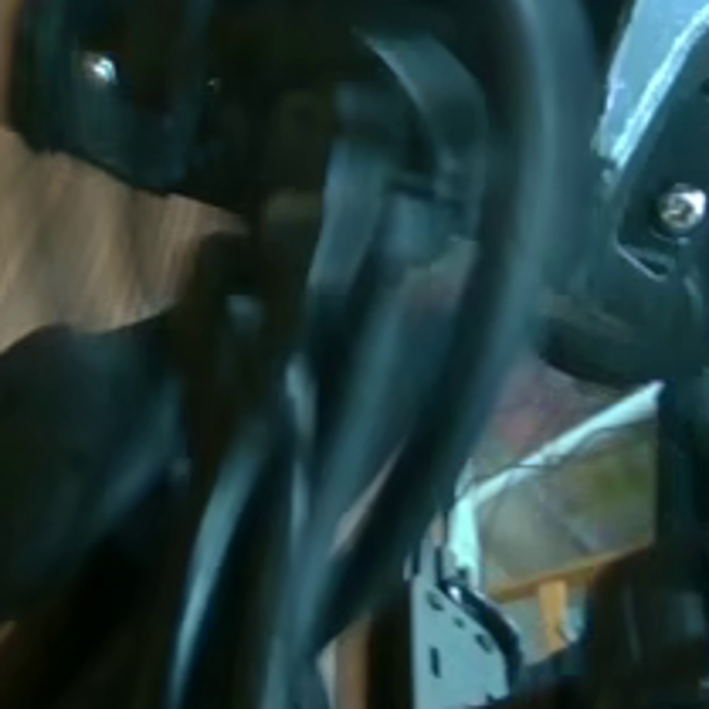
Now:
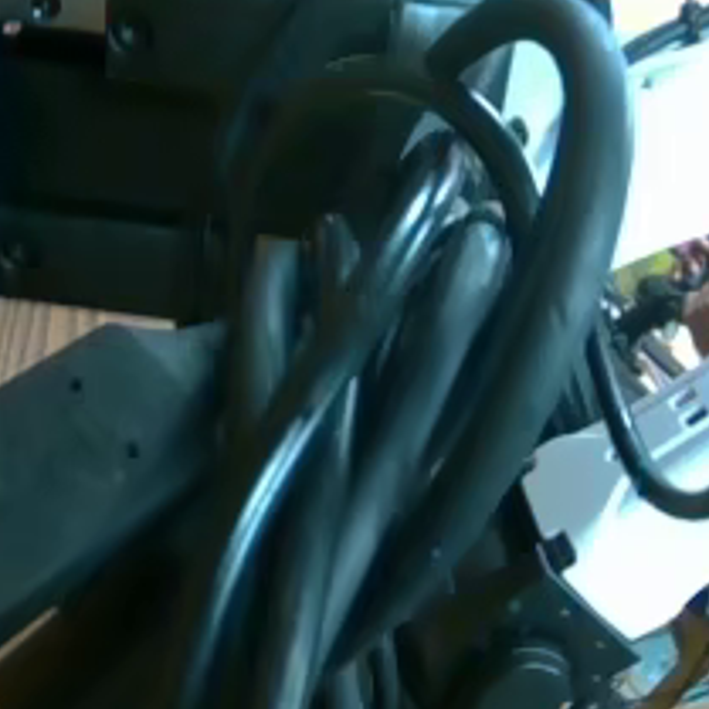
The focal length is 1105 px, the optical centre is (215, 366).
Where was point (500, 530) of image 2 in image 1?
[701, 603]
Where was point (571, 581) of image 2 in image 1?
out of view
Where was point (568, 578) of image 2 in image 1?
out of view
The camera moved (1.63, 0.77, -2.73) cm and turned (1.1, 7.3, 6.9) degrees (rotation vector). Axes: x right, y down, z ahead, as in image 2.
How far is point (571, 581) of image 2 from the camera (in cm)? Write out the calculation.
In image 1: out of view, so can't triangulate
Estimated depth ≈ 37.5 cm
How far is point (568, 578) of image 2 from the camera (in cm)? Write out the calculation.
In image 1: out of view, so can't triangulate
Estimated depth ≈ 37.5 cm
